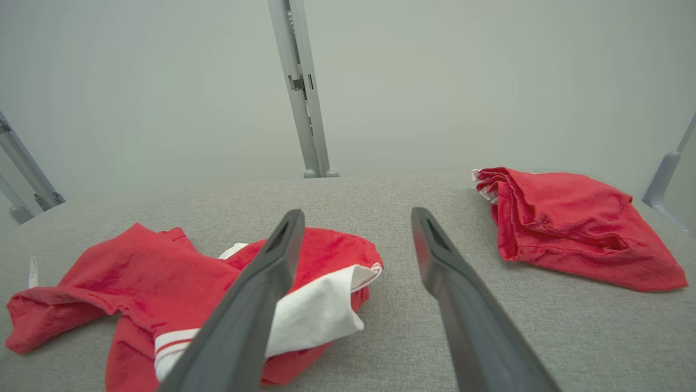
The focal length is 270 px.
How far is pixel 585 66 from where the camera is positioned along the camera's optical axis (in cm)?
58.4

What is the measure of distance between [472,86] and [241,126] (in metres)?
0.617

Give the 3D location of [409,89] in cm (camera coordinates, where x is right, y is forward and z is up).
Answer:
(15.0, 64.9, 25.9)

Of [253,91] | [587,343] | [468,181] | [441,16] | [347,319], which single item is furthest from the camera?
[253,91]

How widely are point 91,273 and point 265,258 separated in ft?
0.863

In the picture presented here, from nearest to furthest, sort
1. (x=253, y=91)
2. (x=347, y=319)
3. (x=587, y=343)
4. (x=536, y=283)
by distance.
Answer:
(x=347, y=319)
(x=587, y=343)
(x=536, y=283)
(x=253, y=91)

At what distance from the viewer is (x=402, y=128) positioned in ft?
2.308

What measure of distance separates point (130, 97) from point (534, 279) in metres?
1.016

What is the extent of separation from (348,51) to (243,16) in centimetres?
26.2

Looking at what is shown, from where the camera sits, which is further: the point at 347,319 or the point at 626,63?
the point at 626,63

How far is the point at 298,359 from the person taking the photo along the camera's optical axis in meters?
0.179

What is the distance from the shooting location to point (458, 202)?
360 mm

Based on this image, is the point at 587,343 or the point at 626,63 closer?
the point at 587,343

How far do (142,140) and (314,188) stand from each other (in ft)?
2.359

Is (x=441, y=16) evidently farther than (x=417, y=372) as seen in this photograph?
Yes

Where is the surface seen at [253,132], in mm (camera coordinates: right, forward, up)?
(-271, 772, 185)

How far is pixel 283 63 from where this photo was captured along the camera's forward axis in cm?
66.8

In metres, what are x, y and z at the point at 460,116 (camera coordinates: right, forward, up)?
(0.280, 0.668, 0.200)

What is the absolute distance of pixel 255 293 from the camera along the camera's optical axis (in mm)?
73

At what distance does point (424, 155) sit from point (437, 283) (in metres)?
0.692

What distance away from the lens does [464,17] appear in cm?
56.0

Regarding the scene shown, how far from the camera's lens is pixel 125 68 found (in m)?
0.713

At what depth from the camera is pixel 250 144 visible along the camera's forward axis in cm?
79.3
